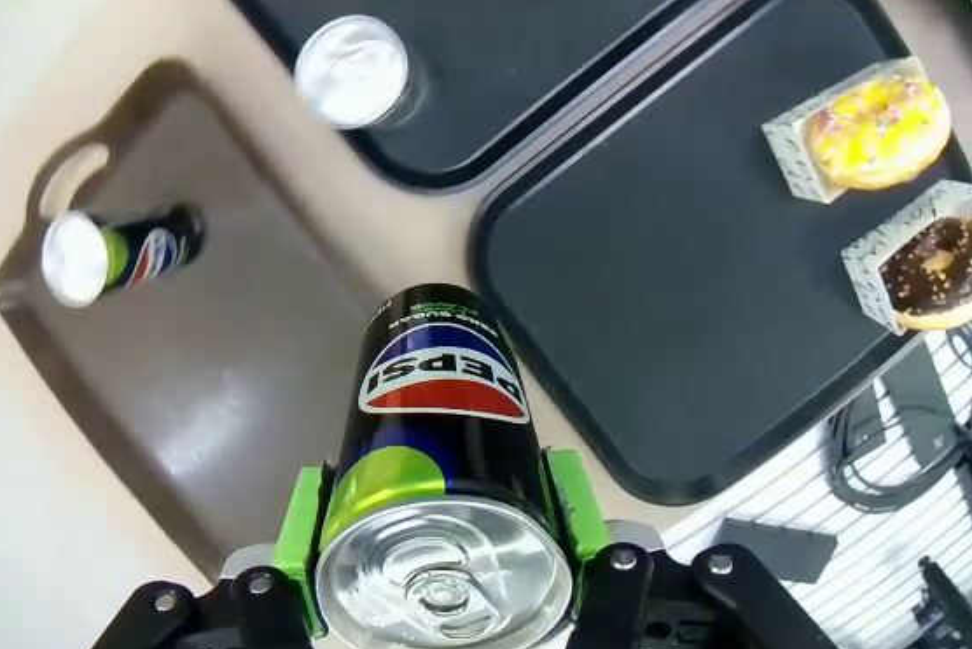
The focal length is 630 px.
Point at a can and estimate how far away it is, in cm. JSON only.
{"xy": [443, 571], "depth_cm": 11.6}
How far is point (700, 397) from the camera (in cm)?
40.2
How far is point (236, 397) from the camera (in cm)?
46.7
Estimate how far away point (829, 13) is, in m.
0.323
